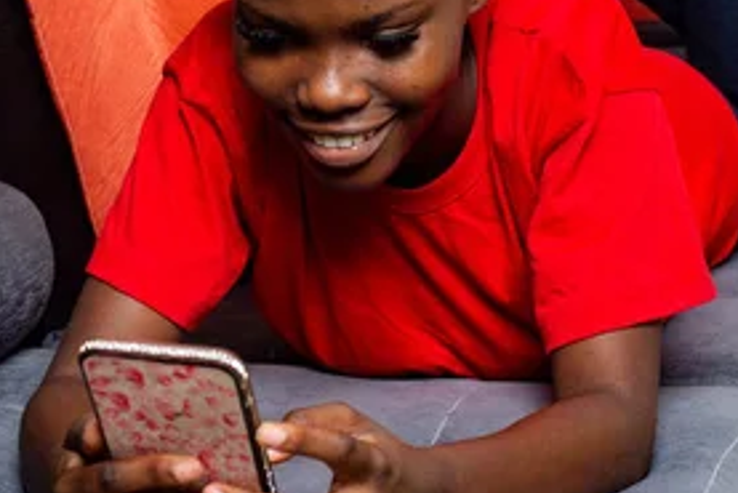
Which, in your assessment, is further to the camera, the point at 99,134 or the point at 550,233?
the point at 99,134

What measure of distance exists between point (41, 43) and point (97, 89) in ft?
0.27

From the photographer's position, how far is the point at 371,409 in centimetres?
152

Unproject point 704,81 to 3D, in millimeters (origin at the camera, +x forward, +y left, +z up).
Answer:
(2010, -346, 170)

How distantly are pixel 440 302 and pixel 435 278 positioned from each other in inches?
1.3

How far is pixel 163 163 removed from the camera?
4.85 feet

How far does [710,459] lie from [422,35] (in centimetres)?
36

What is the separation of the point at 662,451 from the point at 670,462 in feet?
0.09

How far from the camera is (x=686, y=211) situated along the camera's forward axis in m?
1.43

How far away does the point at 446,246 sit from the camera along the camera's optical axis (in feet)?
4.95

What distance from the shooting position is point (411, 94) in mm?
1268

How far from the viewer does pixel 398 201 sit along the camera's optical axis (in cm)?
150

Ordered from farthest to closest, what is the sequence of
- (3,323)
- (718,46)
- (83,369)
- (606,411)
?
1. (718,46)
2. (3,323)
3. (606,411)
4. (83,369)

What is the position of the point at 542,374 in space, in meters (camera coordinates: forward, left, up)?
(1.62, -0.14, -0.11)

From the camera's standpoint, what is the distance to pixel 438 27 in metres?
1.27

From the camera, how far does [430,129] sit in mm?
1464

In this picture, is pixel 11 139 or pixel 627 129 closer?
pixel 627 129

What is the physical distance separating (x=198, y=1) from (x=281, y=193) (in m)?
0.45

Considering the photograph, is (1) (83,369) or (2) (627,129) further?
(2) (627,129)

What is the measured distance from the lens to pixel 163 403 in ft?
3.62

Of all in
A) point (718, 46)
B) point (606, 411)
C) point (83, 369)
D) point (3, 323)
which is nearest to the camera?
point (83, 369)

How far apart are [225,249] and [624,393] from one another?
1.09 ft

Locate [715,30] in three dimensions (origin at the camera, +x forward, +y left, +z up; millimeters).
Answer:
(2140, -380, 237)
